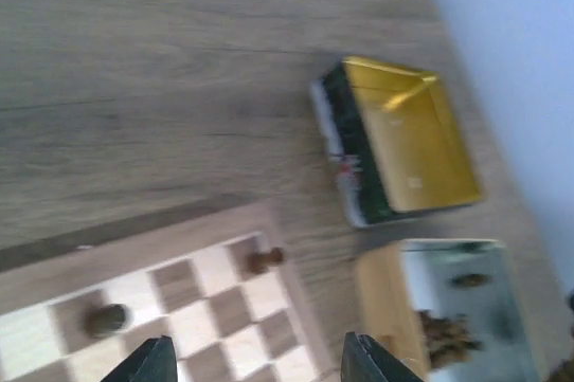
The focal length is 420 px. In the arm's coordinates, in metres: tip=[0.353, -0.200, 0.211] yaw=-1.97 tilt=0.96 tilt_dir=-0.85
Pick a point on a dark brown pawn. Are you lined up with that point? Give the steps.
Dark brown pawn: at (261, 261)
Where the gripper would land if it went straight down: (94, 374)
Error right in the image ≈ 0.105 m
Error up in the image ≈ 0.078 m
Image right, in the arm's axes = (cos(yaw), sin(yaw)) = (cos(-1.97), sin(-1.97)) = (-0.389, -0.921)
Image up, in the arm's axes = (-sin(yaw), cos(yaw)) = (0.921, -0.389)
Move = error right × image right + error up × image up = 0.105 × (-0.389, -0.921) + 0.078 × (0.921, -0.389) = (0.031, -0.127) m
Target = tip + move = (0.353, -0.200) + (0.031, -0.127) = (0.384, -0.327) m
Length of the move = √(0.031² + (-0.127)²) = 0.131 m
Lined up (within 0.02 m)? 0.131 ≥ 0.02, so no
